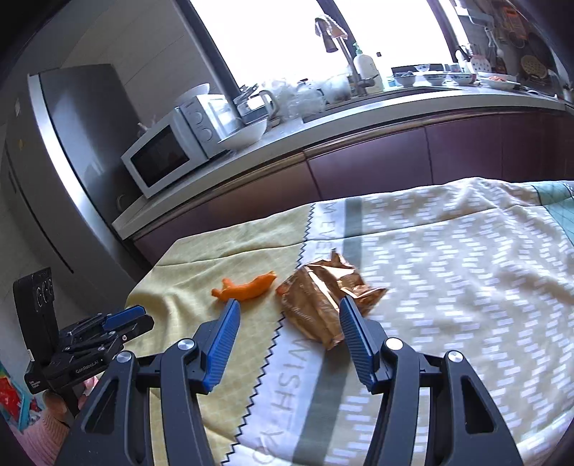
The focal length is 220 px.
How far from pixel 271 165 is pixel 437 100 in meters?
0.49

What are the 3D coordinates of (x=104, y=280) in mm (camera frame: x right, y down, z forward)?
(-828, 142, 731)

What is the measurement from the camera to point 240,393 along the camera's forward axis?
15.7 cm

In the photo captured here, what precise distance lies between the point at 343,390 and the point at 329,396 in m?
0.01

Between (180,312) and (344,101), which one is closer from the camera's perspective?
(180,312)

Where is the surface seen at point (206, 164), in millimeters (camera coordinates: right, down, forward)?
(-302, -308, 729)

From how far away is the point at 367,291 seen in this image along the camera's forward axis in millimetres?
165

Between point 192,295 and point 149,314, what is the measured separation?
102mm

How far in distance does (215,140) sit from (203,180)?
22.6 cm

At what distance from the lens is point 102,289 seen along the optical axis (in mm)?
777

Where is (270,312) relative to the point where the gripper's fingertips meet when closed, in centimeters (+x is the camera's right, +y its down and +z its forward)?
(-2.0, 2.8, 8.8)

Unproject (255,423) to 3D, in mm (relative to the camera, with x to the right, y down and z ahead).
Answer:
(-26, 137, 131)

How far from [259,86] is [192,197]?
0.63m

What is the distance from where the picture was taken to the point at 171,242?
2.299 ft

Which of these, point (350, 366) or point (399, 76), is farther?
point (399, 76)

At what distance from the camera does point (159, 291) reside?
12.34 inches

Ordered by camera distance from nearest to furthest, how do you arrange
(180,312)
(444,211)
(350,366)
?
(350,366), (444,211), (180,312)

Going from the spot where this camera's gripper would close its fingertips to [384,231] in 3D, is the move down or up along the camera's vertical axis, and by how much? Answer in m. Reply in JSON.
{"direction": "up", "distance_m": 0.057}

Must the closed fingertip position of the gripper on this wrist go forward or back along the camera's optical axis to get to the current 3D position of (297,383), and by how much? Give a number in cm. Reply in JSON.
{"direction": "forward", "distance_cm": 2.0}

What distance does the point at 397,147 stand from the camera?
47.3cm

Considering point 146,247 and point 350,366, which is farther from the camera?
point 146,247

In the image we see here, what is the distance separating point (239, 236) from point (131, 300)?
0.26 m

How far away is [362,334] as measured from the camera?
8.4cm

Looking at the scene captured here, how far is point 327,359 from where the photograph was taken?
15.6 cm

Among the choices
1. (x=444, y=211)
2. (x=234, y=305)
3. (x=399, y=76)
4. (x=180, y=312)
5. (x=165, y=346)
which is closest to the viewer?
(x=234, y=305)

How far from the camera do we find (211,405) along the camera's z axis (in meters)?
0.15

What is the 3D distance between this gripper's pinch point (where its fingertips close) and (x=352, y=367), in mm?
71
